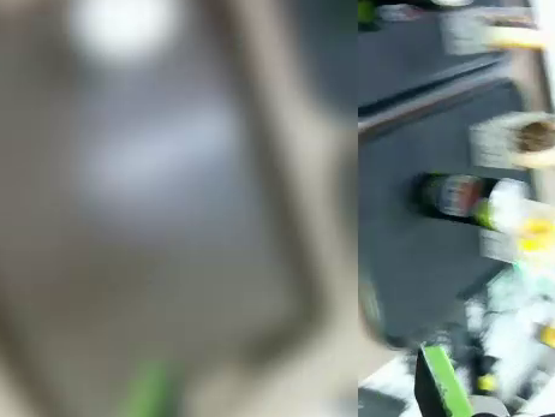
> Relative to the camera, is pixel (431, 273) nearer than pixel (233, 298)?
No
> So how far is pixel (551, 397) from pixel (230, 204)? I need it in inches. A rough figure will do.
44 inches
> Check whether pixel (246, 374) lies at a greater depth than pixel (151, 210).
Yes
